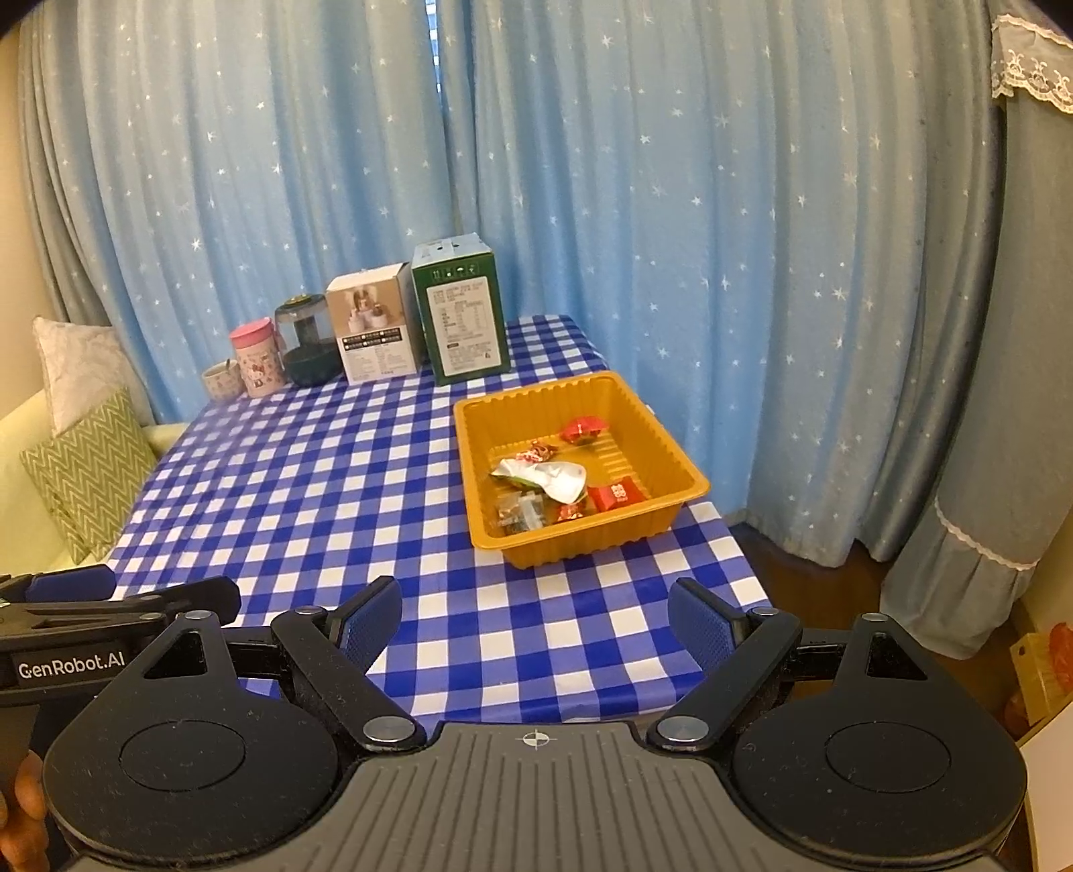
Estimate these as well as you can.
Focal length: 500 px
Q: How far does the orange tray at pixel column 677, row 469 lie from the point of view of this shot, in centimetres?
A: 46.8
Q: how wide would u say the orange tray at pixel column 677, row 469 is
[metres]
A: 0.212
